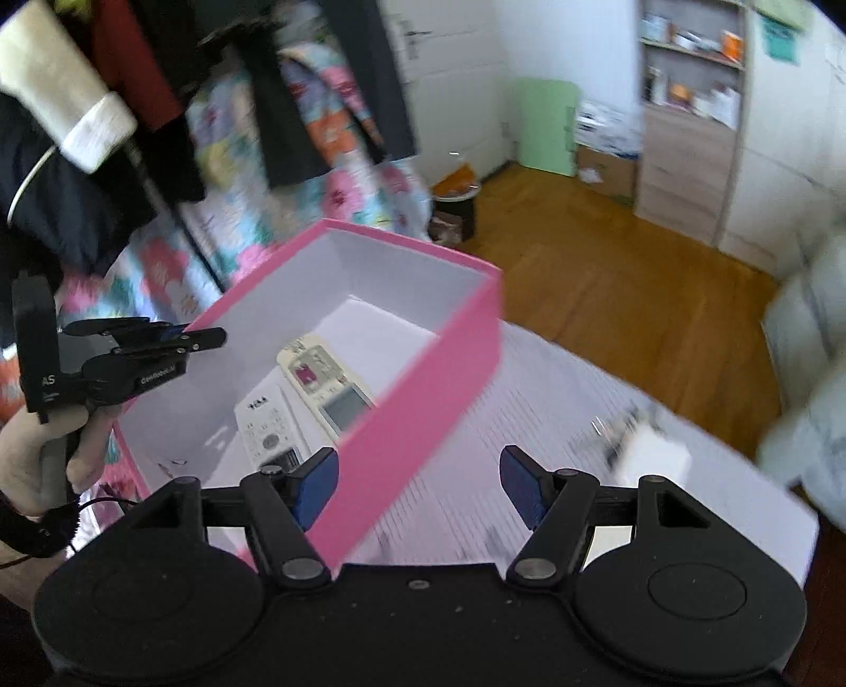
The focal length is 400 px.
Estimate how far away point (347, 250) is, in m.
0.40
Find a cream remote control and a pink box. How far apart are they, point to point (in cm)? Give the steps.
Cream remote control: pixel (330, 387), depth ≈ 36.2 cm
Pink box: pixel (406, 311), depth ≈ 41.0 cm
Difference across the image ≈ 10.3 cm
Depth difference = 41.0 - 36.2 = 4.8 cm
Distance = √(difference across the image² + depth difference²) = √(10.3² + 4.8²) = 11.4 cm
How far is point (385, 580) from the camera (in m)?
0.06
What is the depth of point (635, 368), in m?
1.17
